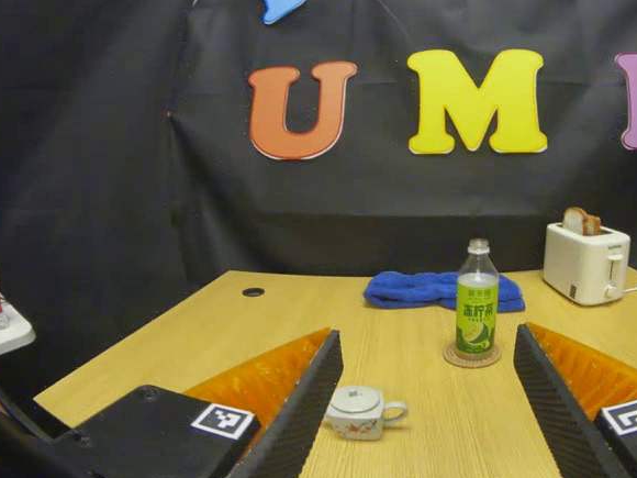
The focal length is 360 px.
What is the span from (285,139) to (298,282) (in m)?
0.412

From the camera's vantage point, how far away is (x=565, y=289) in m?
0.575

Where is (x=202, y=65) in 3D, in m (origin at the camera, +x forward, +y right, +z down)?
(0.922, -0.398, -0.567)

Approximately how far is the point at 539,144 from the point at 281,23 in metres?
0.836

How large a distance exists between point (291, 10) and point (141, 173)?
2.267ft

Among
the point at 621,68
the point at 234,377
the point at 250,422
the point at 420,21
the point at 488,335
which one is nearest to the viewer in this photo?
the point at 250,422

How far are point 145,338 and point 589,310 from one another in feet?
2.653

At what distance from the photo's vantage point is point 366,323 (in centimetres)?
61.8

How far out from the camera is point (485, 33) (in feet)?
2.133

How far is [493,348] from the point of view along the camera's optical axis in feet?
1.506

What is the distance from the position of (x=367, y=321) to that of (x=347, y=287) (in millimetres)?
189

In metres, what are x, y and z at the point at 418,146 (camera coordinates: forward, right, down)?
(0.768, 0.231, -0.245)

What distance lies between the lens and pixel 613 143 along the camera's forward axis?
0.568 meters

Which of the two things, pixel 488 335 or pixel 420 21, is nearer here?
pixel 488 335

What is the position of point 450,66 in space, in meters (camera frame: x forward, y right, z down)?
(0.700, 0.298, -0.471)

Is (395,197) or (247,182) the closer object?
(395,197)

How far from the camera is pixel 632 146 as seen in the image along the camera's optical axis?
543mm

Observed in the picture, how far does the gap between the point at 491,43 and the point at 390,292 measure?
71.4 cm

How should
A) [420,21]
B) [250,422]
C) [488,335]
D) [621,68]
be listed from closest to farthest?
1. [250,422]
2. [488,335]
3. [621,68]
4. [420,21]

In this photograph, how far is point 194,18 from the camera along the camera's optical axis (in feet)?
3.007

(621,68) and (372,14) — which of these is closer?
(621,68)

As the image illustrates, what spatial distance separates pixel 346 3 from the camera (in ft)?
2.584

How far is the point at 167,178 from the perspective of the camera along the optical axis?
0.959 metres
